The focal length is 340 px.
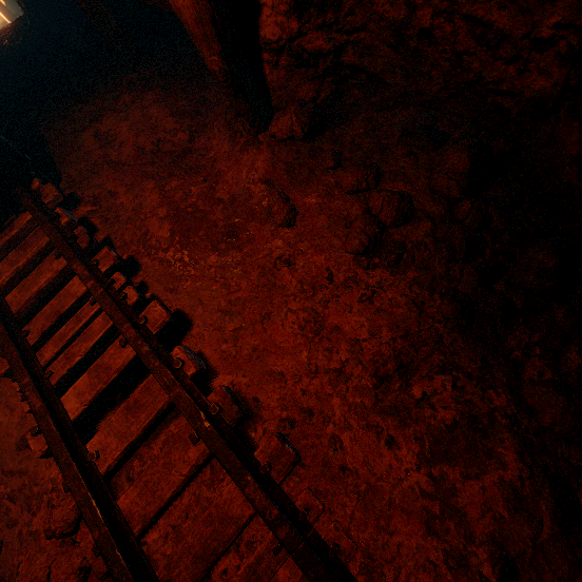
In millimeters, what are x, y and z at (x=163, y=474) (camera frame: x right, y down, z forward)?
(-690, 1005, 1915)

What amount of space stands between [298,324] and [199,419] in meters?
0.79

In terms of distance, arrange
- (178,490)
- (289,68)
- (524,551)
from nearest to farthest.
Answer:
(524,551)
(178,490)
(289,68)

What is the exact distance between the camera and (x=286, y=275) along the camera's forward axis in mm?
2370

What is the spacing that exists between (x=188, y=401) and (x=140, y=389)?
16.8 inches

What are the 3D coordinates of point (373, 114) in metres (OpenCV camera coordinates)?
(0.67, -1.43, 2.66)

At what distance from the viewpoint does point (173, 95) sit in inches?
145

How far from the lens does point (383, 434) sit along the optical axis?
1.68 meters

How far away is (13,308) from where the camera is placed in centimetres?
281

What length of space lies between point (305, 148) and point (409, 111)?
0.83 metres

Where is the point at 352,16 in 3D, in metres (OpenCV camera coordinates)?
(0.40, -1.75, 2.09)

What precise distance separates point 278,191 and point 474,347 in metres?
1.70

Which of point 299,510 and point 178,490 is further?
point 178,490

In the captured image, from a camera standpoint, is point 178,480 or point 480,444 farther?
point 178,480

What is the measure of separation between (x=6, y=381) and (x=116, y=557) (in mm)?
1918

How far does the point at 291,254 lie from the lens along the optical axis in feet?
7.91

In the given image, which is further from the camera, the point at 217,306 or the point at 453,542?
the point at 217,306

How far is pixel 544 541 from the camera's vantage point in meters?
1.35

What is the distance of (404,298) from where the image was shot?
6.55ft

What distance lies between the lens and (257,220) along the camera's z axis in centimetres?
262

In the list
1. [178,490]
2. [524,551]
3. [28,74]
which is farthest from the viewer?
[28,74]

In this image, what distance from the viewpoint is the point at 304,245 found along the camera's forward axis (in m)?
2.39

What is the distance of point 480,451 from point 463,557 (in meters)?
0.42
